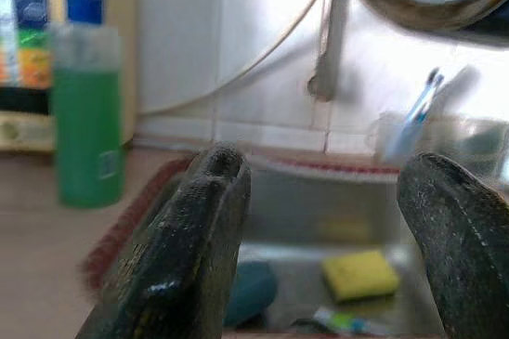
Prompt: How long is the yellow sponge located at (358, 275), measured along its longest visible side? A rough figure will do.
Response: 100 millimetres.

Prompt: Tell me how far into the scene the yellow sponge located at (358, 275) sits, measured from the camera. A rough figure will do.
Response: 527 millimetres.

